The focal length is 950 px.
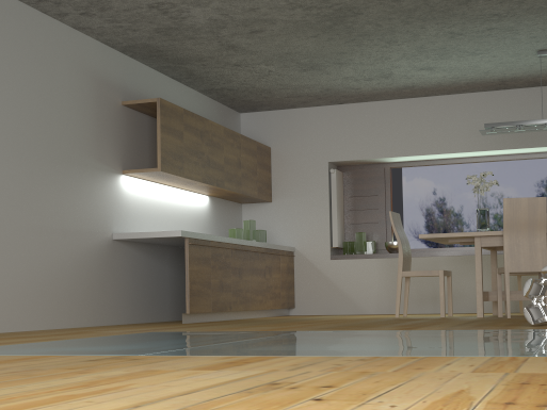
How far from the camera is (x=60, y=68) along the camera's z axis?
7547mm

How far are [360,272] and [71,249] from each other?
422 cm

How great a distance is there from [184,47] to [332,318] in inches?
113

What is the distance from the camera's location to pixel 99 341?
16.0ft

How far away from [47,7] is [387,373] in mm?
5475

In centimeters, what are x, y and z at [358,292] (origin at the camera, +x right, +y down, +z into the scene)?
(98, 100, 1083)

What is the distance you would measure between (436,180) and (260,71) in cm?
282

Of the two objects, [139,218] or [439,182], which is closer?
[139,218]

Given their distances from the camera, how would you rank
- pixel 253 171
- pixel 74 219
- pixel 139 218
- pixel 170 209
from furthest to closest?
pixel 253 171 > pixel 170 209 > pixel 139 218 > pixel 74 219

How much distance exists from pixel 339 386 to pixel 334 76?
7.69m

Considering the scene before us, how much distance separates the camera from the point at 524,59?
9168 mm

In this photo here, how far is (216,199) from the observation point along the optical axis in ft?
34.8

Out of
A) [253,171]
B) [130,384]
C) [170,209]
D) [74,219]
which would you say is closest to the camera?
[130,384]

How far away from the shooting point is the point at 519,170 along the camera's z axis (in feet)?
35.4

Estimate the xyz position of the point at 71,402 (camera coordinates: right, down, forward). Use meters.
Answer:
(-0.42, 0.41, 1.95)

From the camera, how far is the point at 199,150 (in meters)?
9.22

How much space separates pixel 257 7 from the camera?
24.2 feet

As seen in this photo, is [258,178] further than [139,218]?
Yes

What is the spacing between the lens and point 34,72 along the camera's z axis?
7187 mm

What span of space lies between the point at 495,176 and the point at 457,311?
1.64 metres

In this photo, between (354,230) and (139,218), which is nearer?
(139,218)

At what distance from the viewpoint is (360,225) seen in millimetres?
11270

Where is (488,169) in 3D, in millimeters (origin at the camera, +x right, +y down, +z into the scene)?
(2466, -399, 10913)
